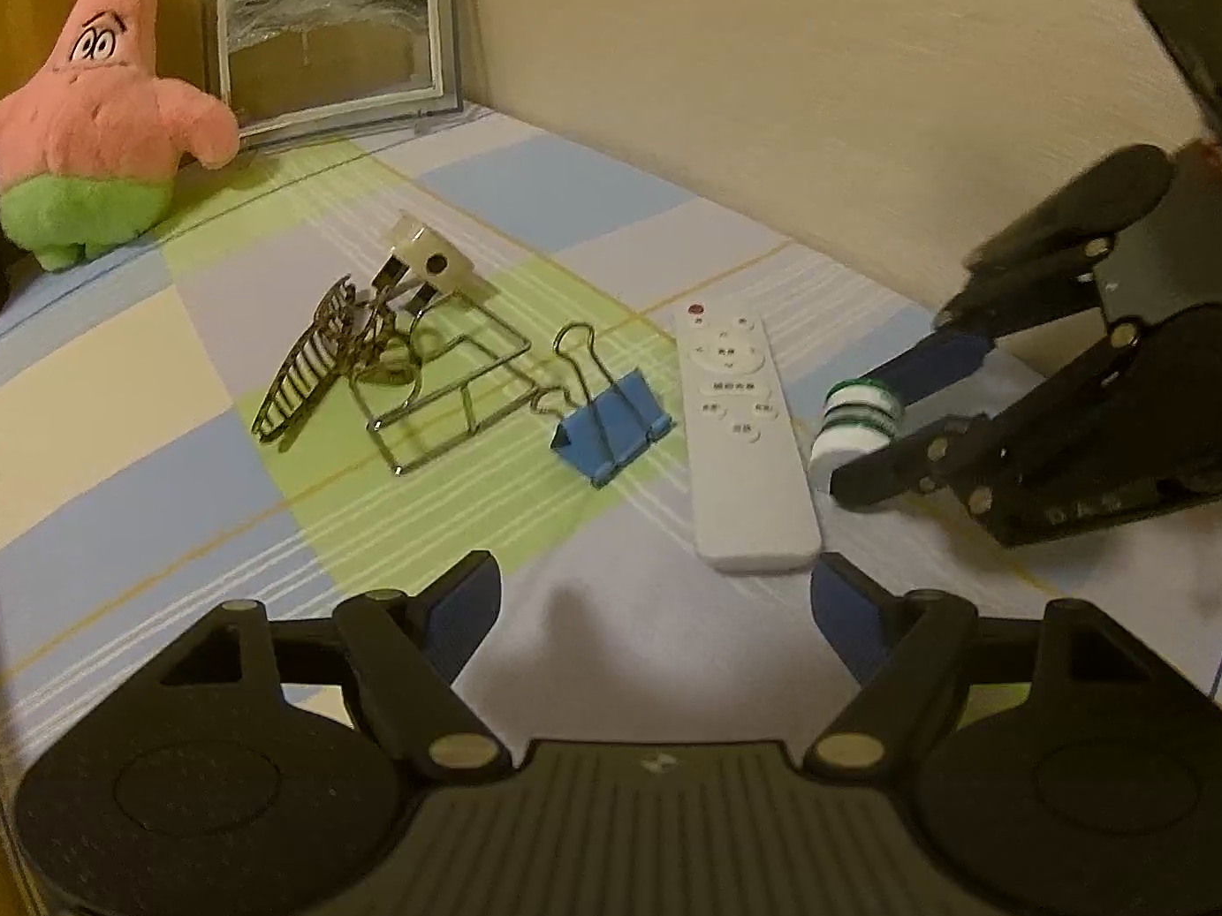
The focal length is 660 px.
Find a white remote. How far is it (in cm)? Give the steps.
Position in the image: (745, 435)
Edge pixels: (686, 443), (794, 431)
Apparent span = sqrt((794 - 686)^2 + (443 - 431)^2) = 109 px
Physical span ≈ 3.9 cm
Distance from the camera = focal length * physical span / apparent span = 660 * 3.9 / 109 = 23.6 cm
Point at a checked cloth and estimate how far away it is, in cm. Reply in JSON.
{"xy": [147, 407], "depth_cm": 24.2}
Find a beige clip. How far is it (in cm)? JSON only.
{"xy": [434, 263], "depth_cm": 27.9}
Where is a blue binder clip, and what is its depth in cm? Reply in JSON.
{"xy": [612, 431], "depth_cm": 23.3}
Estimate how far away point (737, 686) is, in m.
0.18
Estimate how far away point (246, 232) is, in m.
0.35
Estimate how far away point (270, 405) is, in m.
0.24
